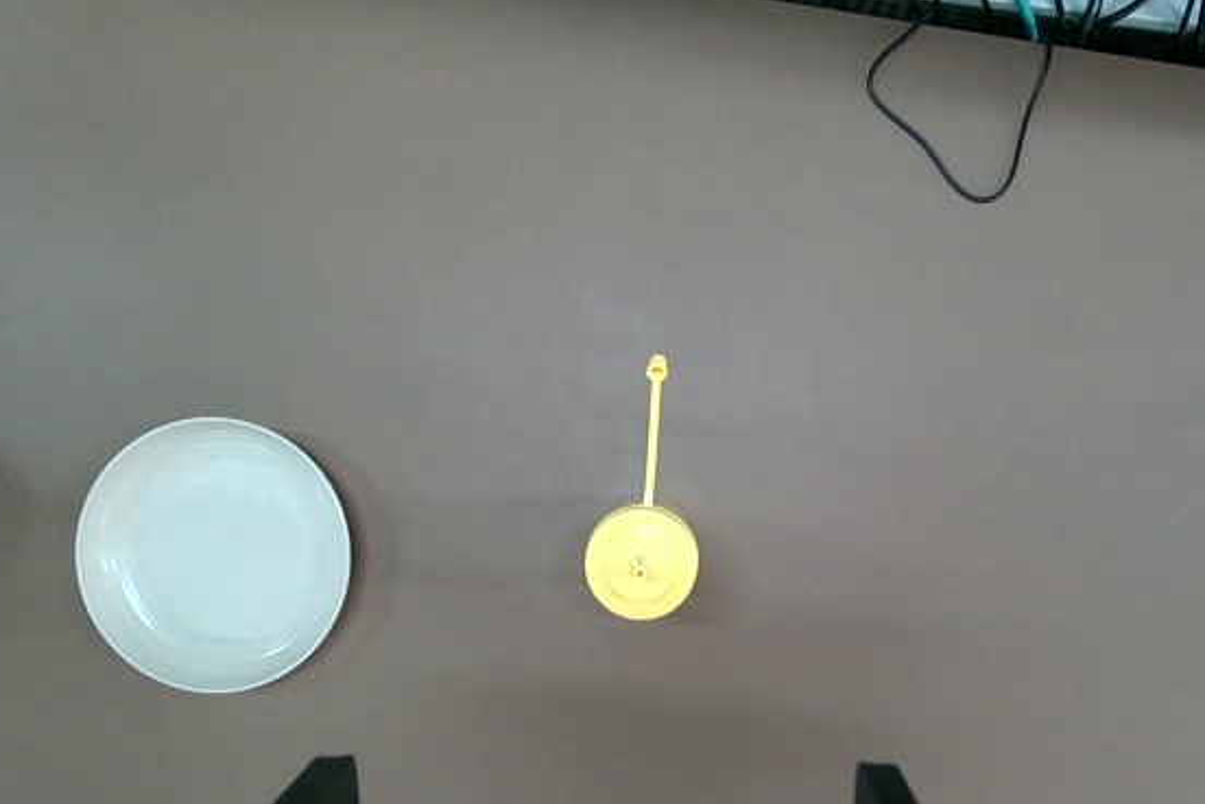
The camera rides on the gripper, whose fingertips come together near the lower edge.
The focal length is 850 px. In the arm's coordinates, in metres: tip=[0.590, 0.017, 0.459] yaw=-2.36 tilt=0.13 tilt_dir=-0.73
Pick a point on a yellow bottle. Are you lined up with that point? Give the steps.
Yellow bottle: pixel (638, 562)
Where the gripper would land: (648, 593)
Error right in the picture ≈ -0.006 m
Error up in the picture ≈ 0.017 m
Picture right, in the arm's axes = (cos(yaw), sin(yaw)) = (cos(-2.36), sin(-2.36)) = (-0.710, -0.704)
Picture up, in the arm's axes = (-sin(yaw), cos(yaw)) = (0.704, -0.710)
Move = error right × picture right + error up × picture up = -0.006 × (-0.710, -0.704) + 0.017 × (0.704, -0.710) = (0.016, -0.008) m
Goal = tip + move = (0.590, 0.017) + (0.016, -0.008) = (0.606, 0.009) m
Length of the move = √(0.016² + (-0.008)²) = 0.018 m
Lined up (within 0.02 m)? 0.018 < 0.02, so yes
